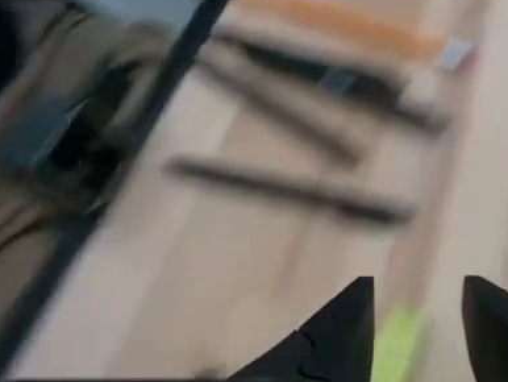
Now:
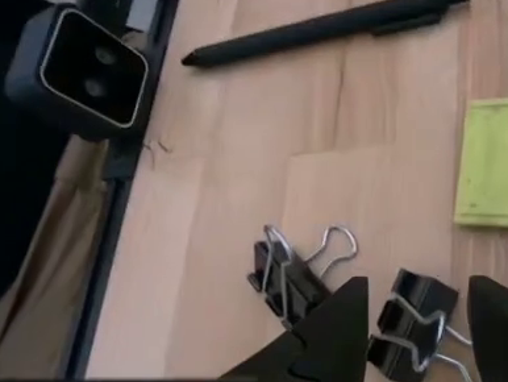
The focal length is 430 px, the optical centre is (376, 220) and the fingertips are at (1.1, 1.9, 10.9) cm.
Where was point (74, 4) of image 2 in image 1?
[91, 93]
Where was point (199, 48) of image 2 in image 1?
[184, 155]
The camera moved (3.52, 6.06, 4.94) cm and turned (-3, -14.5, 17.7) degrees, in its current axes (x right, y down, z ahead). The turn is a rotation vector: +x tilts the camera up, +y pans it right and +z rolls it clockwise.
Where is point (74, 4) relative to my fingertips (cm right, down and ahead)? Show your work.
Match in image 1: (91, 93)
Lens distortion: small
Without the rotation = (91, 93) rotated by (3, 14.5, -17.7) degrees = (200, 153)
Disparity in y = 153 − 4 = 149 px
Pixels from centre = 153 − 220 = -67 px
Depth = (focal length × move down − pixels from centre × move ahead) / disparity = (430 × 6.06 − (-67) × 4.94) / 149 = (2605.8 − (-330.98)) / 149 = 2936.78 / 149 = 19.7 cm
Right of the camera ≈ -14.0 cm
Down from the camera ≈ -10.0 cm
From the fingertips = (right, down, depth) − fingertips = (-14.0, -10.0, 19.7) − (1.1, 1.9, 10.9) = (-15.1, -11.9, 8.8) cm
Between the fingers? no
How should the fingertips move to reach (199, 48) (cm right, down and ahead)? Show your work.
Match in image 1: (184, 155)
Lens distortion: small
Without the rotation = (184, 155) rotated by (3, 14.5, -17.7) degrees = (288, 179)
Disparity in y = 179 − 48 = 131 px
Pixels from centre = 179 − 220 = -41 px
Depth = (focal length × move down − pixels from centre × move ahead) / disparity = (430 × 6.06 − (-41) × 4.94) / 131 = (2605.8 − (-202.54)) / 131 = 2808.34 / 131 = 21.4 cm
Right of the camera = (x − centre x) × depth / focal length = (199 − 376) × 21.4 / 430 = -8.8 cm
Down from the camera = (y − centre y) × depth / focal length = (48 − 220) × 21.4 / 430 = -8.6 cm
From the fingertips = (right, down, depth) − fingertips = (-8.8, -8.6, 21.4) − (1.1, 1.9, 10.9) = (-9.9, -10.5, 10.5) cm
Between the fingers? no
